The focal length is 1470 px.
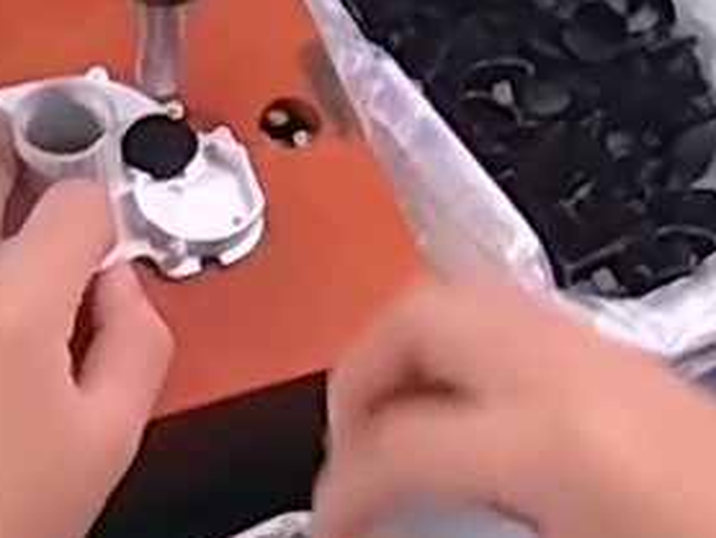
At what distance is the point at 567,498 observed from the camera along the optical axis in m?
0.292

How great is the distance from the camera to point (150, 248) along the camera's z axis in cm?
38.3

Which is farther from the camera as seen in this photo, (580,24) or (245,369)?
(580,24)

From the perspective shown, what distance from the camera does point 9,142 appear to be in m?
0.376

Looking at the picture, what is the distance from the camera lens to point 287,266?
39.1cm

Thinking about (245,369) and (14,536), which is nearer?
(14,536)

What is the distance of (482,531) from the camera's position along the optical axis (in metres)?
0.299

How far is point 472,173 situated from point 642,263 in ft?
0.236

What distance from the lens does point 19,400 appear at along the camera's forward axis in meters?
0.322

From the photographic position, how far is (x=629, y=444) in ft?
0.966

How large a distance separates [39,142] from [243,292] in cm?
6.6

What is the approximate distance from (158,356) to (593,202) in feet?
0.597

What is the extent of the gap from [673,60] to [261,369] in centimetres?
22.1

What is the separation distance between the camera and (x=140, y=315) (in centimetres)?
35.5

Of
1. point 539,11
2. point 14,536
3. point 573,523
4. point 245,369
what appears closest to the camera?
point 573,523

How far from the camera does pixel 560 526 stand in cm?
29.3

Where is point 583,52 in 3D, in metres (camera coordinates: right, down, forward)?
(0.076, -0.073, 0.499)

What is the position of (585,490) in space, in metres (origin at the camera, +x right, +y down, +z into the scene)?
(0.044, 0.043, 0.291)

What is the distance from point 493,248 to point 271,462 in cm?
8.5

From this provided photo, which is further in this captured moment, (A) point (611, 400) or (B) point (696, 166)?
(B) point (696, 166)

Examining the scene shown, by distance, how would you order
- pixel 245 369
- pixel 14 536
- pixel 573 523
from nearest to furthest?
pixel 573 523
pixel 14 536
pixel 245 369

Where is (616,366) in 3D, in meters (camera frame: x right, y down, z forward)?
(0.053, 0.020, 0.310)

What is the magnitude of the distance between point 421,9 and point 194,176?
0.129 m
